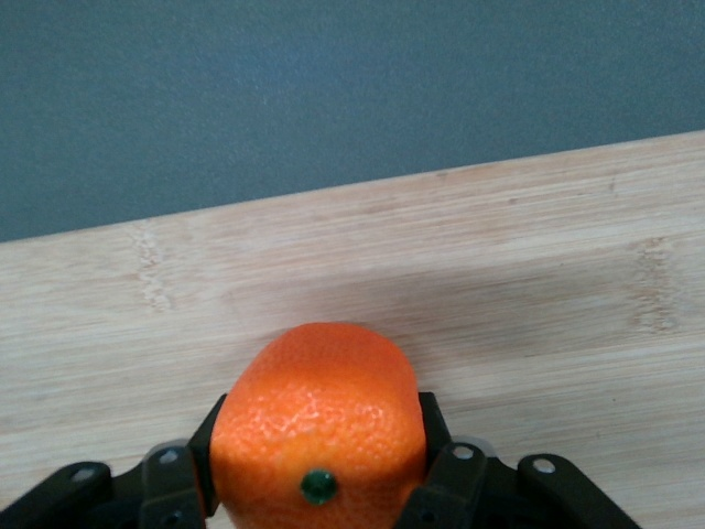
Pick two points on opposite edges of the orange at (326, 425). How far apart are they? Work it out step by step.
Real size ~ 5.8 cm
Edge pixels: (215, 425), (422, 425)
Size in the image = 422 - 215 = 207 px
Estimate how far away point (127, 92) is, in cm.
16.1
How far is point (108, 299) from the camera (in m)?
0.160
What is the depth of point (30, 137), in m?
0.164
